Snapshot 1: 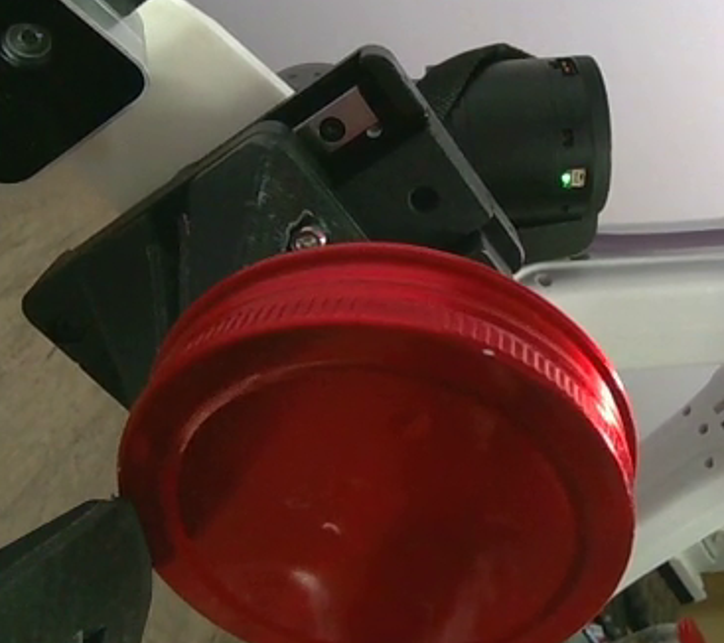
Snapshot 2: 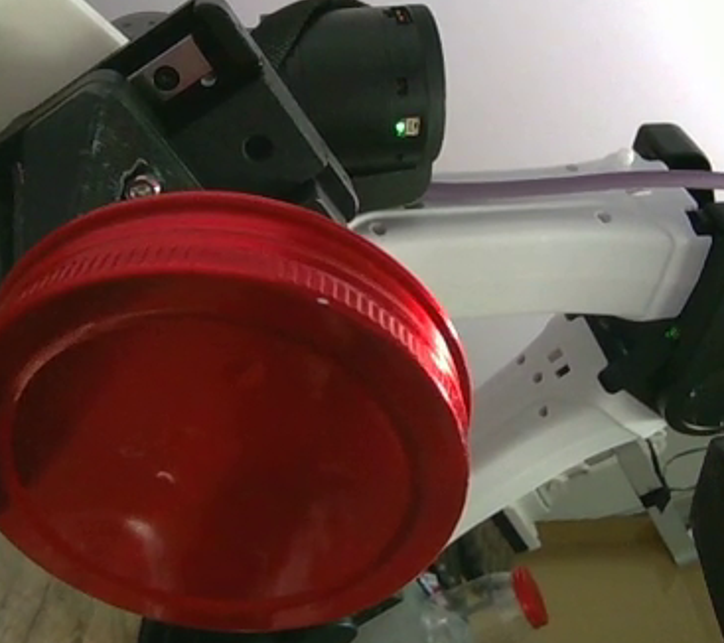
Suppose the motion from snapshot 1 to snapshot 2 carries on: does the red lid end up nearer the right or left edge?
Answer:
Left.
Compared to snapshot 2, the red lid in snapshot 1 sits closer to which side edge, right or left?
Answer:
Right.
